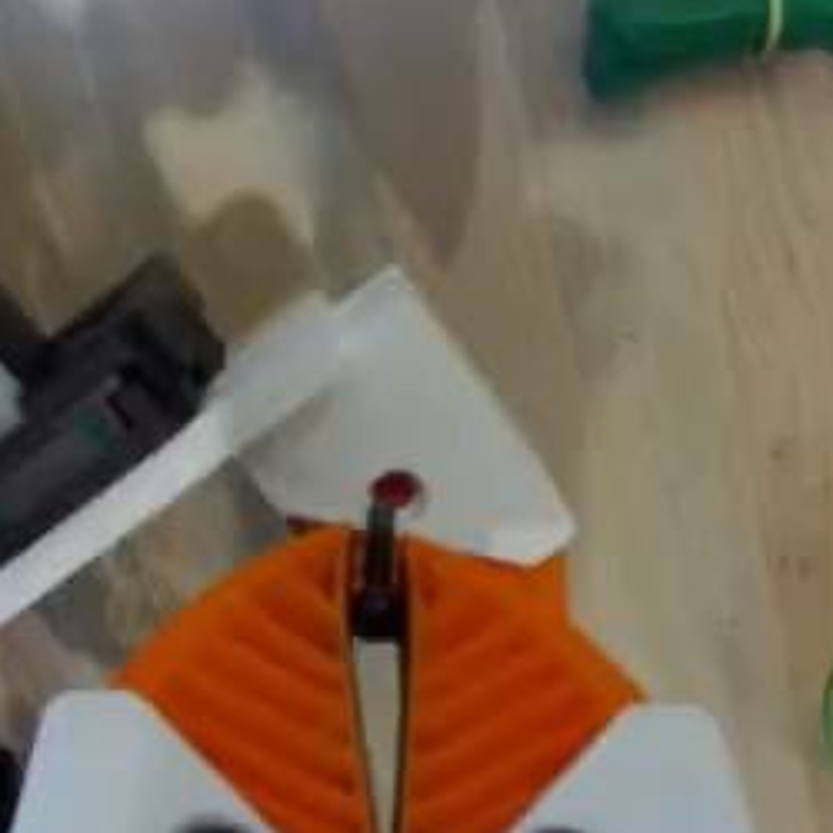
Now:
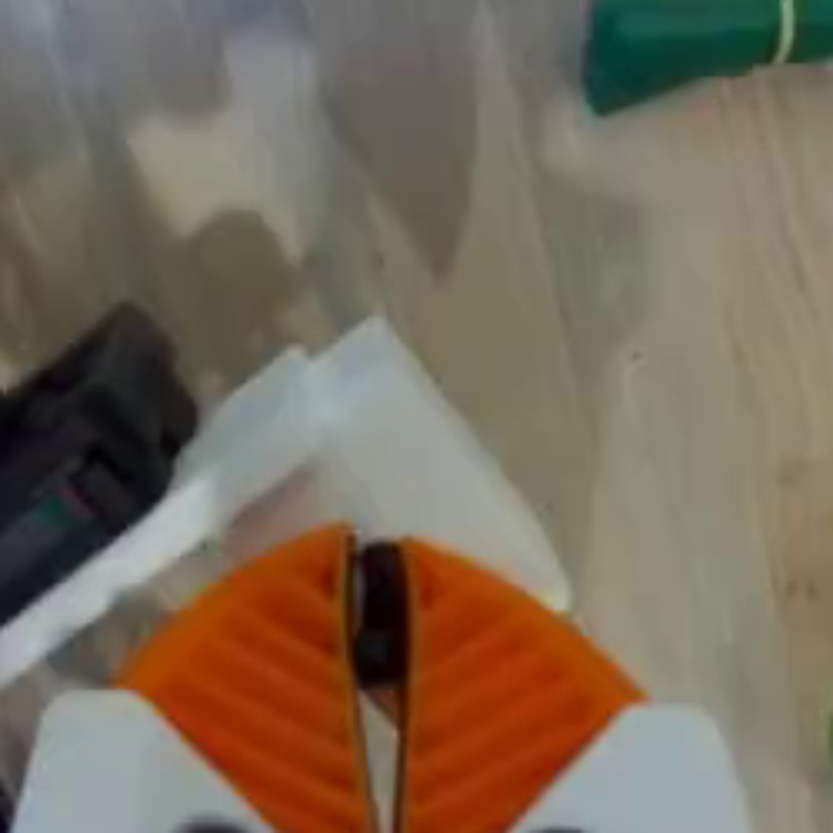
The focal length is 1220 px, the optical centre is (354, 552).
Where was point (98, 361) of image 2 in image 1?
[132, 295]
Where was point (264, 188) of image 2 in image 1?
[277, 172]
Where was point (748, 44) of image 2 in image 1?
[739, 32]
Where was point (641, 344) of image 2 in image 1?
[638, 324]
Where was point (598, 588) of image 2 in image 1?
[595, 560]
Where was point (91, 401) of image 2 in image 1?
[128, 325]
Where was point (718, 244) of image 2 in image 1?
[711, 228]
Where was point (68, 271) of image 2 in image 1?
[90, 249]
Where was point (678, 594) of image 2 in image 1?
[675, 569]
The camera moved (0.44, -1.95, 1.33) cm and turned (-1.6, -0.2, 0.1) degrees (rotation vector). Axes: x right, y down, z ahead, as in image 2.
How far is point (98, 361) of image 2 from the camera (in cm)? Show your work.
Match in image 1: (132, 295)
Lens distortion: small
With the camera's turn undone = (132, 295) rotated by (1.6, 0.2, -0.1) degrees = (135, 260)
Shift in y = 260 - 361 = -101 px
Pixels from centre = 260 - 552 = -292 px
Depth = (focal length × move down - pixels from centre × move ahead) / shift = (1220 × (-1.95) - (-292) × 1.33) / (-101) = (-2379 - (-388.36)) / (-101) = -1990.64 / (-101) = 19.7 cm
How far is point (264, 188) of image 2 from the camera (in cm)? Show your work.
Match in image 1: (277, 172)
Lens distortion: small
With the camera's turn undone = (277, 172) rotated by (1.6, 0.2, -0.1) degrees = (280, 135)
Shift in y = 135 - 188 = -53 px
Pixels from centre = 135 - 552 = -417 px
Depth = (focal length × move down - pixels from centre × move ahead) / shift = (1220 × (-1.95) - (-417) × 1.33) / (-53) = (-2379 - (-554.61)) / (-53) = -1824.39 / (-53) = 34.4 cm
